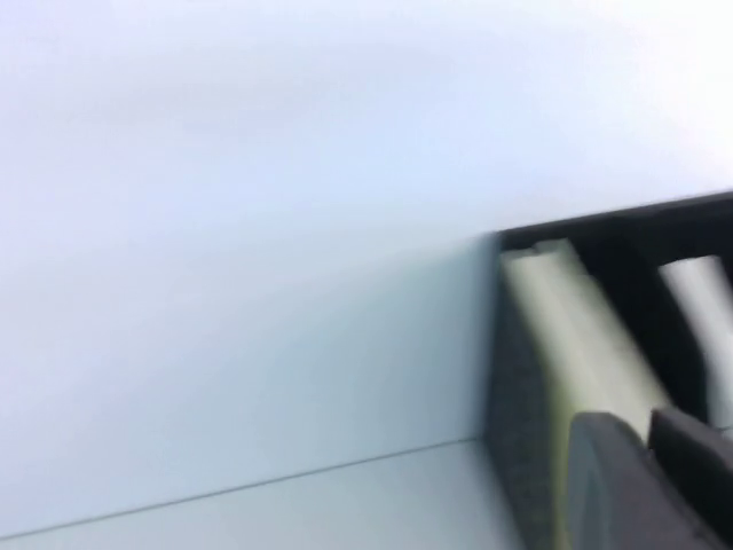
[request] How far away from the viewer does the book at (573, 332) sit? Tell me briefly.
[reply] The depth of the book at (573, 332) is 14.3 in.
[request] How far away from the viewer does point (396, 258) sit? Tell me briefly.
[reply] The depth of point (396, 258) is 16.2 in.
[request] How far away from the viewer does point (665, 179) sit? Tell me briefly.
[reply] The depth of point (665, 179) is 16.3 in.
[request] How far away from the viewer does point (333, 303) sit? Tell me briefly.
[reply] The depth of point (333, 303) is 16.9 in.
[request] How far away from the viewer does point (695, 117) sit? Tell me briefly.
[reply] The depth of point (695, 117) is 15.1 in.
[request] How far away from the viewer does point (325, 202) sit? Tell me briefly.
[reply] The depth of point (325, 202) is 14.3 in.
